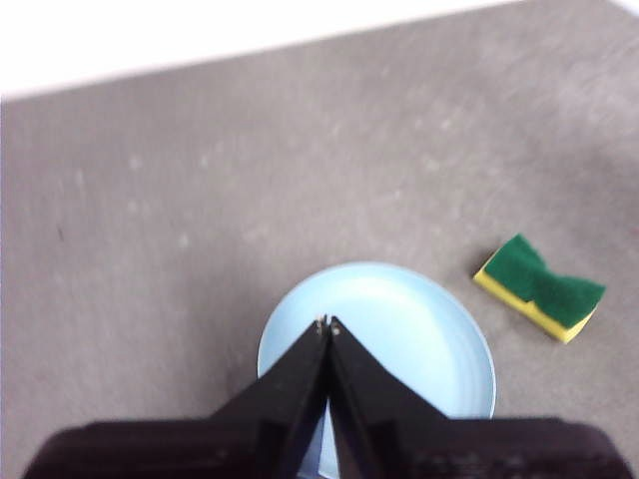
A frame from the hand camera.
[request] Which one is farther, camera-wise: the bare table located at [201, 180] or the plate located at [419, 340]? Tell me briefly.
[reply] The bare table is deeper.
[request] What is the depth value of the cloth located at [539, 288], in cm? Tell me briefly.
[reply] Somewhere near 43.4 cm.
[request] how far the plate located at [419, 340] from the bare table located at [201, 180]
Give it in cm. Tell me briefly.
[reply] roughly 31.6 cm
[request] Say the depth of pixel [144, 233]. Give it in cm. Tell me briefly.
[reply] The depth is 49.1 cm.
